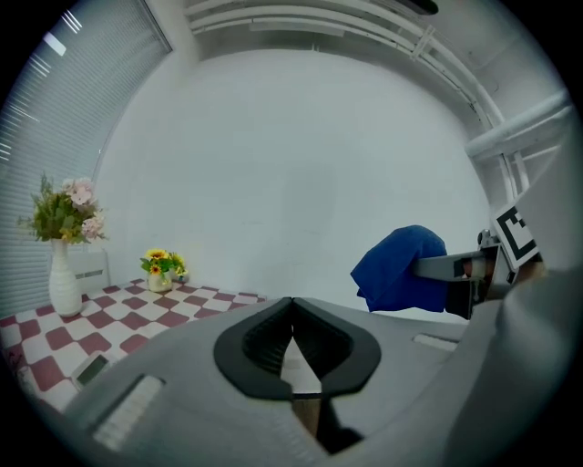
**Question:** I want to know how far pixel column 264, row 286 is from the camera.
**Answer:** 566 millimetres.

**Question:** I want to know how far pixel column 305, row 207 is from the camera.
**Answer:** 579 millimetres.

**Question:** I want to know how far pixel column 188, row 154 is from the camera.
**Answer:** 572 millimetres.

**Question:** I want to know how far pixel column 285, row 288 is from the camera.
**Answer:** 568 millimetres.

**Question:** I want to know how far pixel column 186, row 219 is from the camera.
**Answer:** 563 millimetres.

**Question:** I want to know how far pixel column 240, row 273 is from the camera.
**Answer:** 565 millimetres.

